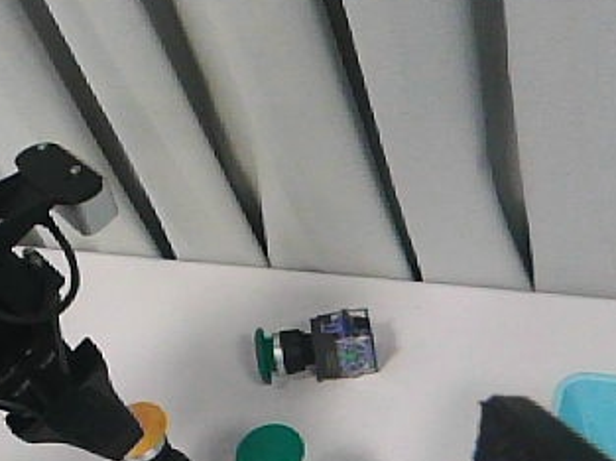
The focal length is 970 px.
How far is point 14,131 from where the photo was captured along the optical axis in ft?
2.421

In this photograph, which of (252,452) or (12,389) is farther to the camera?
(252,452)

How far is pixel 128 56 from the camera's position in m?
0.628

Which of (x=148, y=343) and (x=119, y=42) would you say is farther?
(x=148, y=343)

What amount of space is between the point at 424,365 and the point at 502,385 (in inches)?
2.06

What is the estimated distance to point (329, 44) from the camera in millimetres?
587

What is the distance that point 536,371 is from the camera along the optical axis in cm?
61.4

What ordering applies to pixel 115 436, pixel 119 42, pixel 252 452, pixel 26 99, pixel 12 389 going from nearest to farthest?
pixel 12 389 < pixel 115 436 < pixel 252 452 < pixel 119 42 < pixel 26 99

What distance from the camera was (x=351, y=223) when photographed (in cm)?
68.1

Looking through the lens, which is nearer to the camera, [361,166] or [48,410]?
[48,410]

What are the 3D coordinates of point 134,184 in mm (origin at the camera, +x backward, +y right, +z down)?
(-768, -139, -37)

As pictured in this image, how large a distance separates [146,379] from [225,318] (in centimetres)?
7.5

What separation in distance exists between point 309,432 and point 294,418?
1.7cm

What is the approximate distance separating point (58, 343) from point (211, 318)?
28.2 centimetres

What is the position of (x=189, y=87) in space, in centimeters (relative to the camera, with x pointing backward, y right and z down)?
(-66.8, -8.2, -9.9)

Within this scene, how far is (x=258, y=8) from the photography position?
0.563m

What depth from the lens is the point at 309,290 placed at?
0.722 meters

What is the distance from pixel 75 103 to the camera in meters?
0.720

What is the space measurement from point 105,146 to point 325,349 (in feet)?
0.817

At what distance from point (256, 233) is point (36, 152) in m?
0.312

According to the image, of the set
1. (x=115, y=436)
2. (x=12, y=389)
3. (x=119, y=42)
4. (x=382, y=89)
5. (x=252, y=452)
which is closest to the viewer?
(x=12, y=389)

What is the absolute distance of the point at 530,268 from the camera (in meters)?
0.669

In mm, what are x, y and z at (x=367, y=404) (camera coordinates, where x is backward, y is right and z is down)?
(-624, 37, 111)
